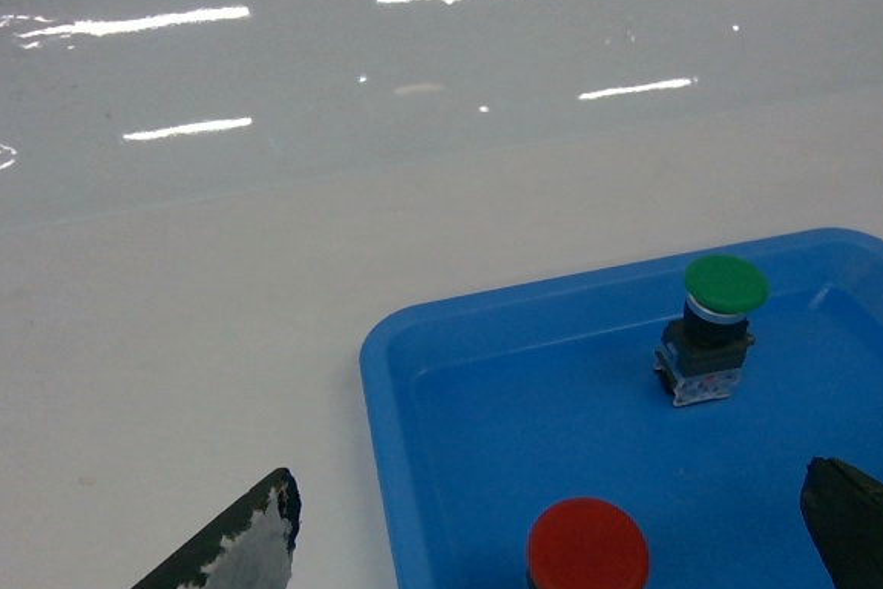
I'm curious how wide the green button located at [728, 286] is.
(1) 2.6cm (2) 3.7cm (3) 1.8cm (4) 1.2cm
(2) 3.7cm
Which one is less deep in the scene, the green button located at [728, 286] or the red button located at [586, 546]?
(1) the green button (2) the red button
(2) the red button
